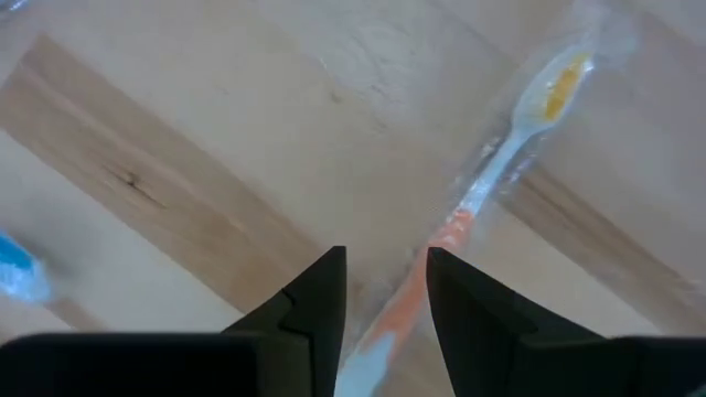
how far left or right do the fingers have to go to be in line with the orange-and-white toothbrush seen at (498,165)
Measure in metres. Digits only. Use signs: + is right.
0.042
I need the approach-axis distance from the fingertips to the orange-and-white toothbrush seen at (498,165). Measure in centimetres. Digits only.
3.1
